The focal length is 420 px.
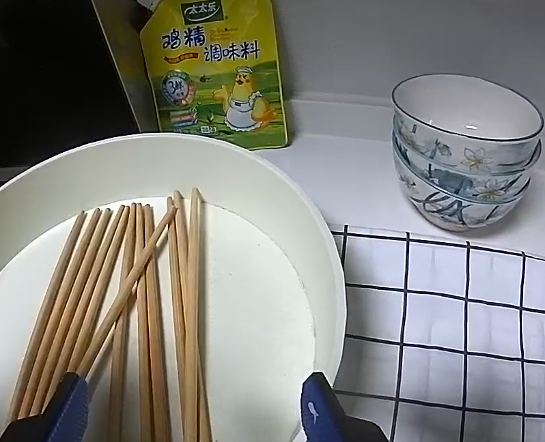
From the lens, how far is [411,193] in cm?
30.8

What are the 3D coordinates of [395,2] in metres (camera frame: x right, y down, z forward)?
(0.112, -0.189, 0.317)

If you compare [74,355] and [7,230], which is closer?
[74,355]

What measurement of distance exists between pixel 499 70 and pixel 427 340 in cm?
25.6

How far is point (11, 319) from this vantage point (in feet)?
0.854

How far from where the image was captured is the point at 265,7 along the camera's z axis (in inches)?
13.19

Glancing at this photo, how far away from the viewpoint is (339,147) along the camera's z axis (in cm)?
40.6

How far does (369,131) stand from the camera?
1.328 feet

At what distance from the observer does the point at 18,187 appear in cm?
28.6

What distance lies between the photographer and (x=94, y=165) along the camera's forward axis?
309 mm

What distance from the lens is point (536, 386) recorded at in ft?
0.759

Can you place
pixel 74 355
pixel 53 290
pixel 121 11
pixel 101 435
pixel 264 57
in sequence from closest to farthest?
pixel 101 435 < pixel 74 355 < pixel 53 290 < pixel 121 11 < pixel 264 57

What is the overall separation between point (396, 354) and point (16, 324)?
0.268m

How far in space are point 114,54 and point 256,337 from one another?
251mm

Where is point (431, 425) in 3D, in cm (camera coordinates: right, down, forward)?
(10.3, 11.8, 22.2)

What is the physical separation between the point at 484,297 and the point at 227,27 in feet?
0.994

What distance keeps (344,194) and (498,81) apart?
0.192m

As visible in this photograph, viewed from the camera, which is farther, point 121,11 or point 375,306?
point 121,11

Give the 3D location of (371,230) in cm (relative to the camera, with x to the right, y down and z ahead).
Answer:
(7.3, 0.5, 30.7)

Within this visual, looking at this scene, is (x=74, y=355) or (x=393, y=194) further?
(x=393, y=194)

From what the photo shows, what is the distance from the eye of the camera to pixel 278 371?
0.750 feet

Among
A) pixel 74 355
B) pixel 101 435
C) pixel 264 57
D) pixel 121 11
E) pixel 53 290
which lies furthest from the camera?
pixel 264 57

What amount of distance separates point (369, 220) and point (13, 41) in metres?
0.346
